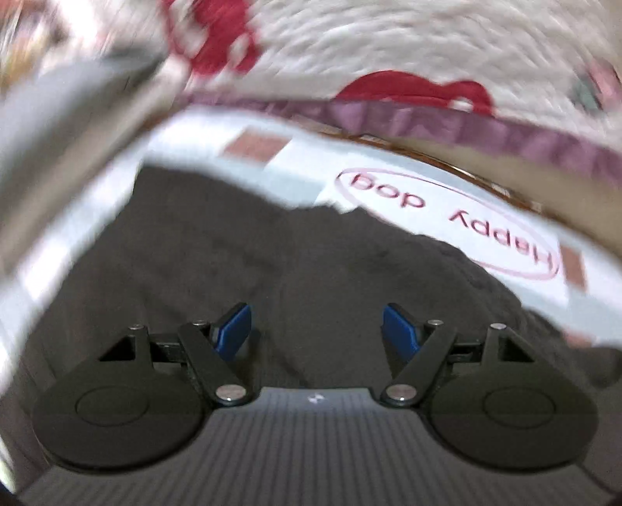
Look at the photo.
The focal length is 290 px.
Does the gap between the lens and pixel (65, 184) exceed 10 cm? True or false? True.
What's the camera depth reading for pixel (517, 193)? ~30.5 cm.
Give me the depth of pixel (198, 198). ~24.0 cm.
